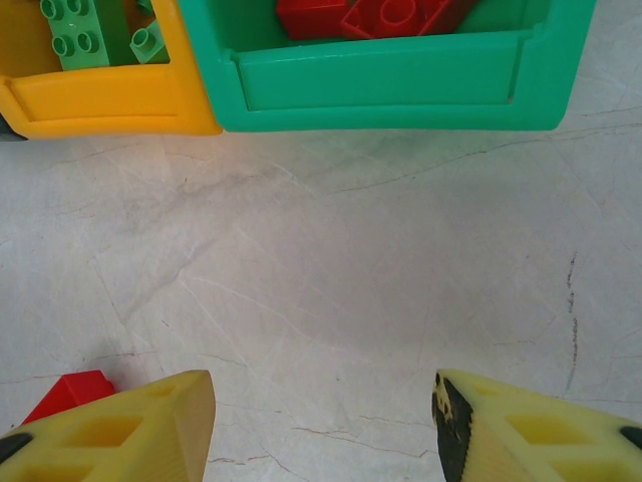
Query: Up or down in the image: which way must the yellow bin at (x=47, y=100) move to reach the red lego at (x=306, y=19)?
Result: Up.
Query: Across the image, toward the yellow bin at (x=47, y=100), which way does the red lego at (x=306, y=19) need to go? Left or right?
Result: Left.
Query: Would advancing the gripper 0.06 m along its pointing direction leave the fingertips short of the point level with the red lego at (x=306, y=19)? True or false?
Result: True.
